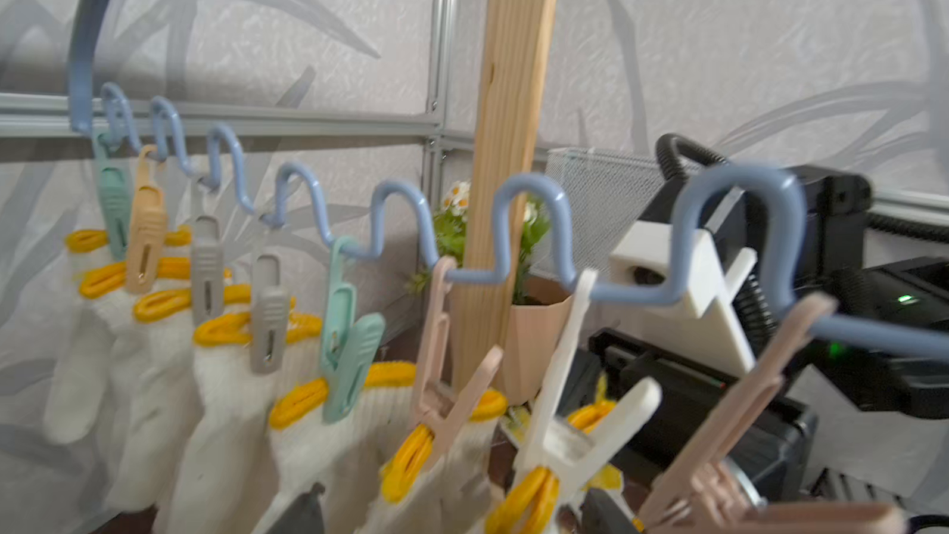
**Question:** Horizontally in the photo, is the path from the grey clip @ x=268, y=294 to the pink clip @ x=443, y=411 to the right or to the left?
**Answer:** right

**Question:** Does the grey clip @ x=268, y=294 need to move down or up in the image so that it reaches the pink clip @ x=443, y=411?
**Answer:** down

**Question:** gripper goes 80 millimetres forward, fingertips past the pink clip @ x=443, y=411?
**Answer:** yes

